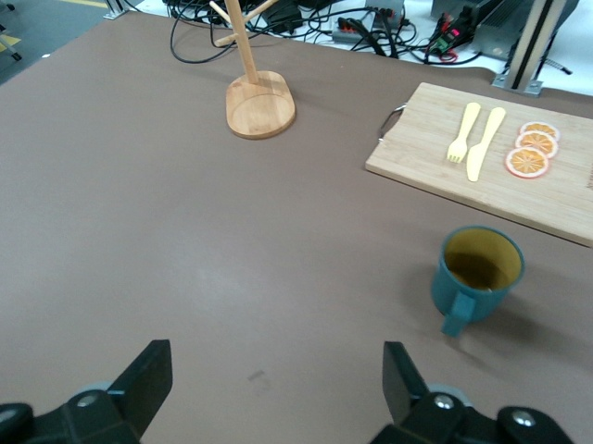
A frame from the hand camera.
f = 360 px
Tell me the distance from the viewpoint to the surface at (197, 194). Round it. about 62 centimetres
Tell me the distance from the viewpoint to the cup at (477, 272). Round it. about 45 centimetres
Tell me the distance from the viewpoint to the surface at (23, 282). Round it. about 56 centimetres
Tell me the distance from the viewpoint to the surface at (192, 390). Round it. about 43 centimetres
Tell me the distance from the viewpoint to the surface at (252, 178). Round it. about 63 centimetres
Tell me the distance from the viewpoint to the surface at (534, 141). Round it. about 55 centimetres
